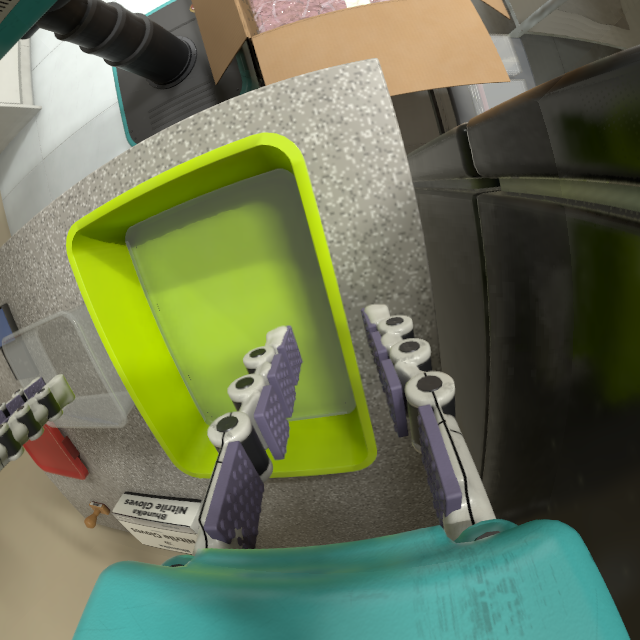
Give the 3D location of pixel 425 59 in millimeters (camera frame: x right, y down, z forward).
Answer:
(200, -494, 449)

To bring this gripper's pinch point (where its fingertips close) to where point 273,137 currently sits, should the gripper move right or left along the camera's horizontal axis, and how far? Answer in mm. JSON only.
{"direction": "left", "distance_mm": 36}

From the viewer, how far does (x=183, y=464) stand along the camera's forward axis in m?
0.332

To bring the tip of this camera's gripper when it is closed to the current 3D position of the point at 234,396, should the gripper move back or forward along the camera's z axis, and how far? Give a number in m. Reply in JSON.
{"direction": "back", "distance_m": 0.036}

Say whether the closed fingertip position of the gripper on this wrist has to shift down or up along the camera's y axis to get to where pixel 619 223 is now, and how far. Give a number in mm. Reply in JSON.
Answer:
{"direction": "up", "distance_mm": 52}

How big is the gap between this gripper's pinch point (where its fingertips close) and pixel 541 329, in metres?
0.136

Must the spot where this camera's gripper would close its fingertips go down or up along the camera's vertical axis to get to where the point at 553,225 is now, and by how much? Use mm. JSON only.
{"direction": "up", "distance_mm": 64}

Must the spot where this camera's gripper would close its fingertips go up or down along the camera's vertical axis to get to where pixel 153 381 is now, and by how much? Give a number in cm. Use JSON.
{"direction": "down", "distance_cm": 5.2}

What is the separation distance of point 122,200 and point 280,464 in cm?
29.5

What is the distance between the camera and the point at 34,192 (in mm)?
1153

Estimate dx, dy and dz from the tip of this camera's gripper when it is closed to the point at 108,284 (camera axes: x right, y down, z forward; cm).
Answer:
(-21.8, -5.1, 12.7)

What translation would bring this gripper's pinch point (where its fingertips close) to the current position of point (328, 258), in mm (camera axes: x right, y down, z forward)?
(1, -57, 69)

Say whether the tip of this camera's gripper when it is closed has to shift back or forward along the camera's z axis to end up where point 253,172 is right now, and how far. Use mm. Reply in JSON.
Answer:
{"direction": "forward", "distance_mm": 106}

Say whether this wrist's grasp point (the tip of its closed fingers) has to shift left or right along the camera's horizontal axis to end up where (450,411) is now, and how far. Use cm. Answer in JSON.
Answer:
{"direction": "right", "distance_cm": 3.3}

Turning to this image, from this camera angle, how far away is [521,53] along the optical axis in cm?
52.2

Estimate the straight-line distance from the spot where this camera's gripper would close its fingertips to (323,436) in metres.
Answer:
0.220

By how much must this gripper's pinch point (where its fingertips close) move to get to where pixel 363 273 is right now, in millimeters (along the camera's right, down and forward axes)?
(37, -60, 157)

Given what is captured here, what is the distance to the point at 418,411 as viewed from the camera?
8.3cm

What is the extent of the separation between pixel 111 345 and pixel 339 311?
8.86 inches

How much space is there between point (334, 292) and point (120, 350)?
0.224 meters
